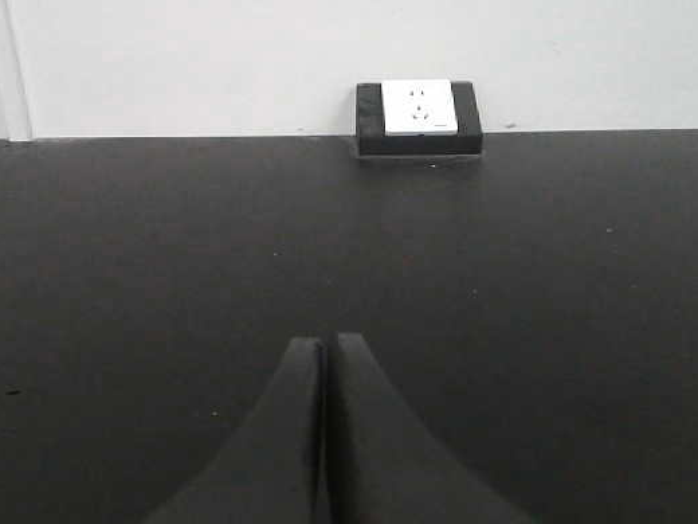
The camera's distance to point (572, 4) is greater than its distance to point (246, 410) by 417 mm.
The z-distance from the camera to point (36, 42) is 791 mm.
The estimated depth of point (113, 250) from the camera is 564 mm.
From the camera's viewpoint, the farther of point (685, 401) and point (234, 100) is point (234, 100).
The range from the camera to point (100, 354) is 430 mm.
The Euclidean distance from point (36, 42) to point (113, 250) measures 391 mm.
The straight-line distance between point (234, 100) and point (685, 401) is 626 mm.
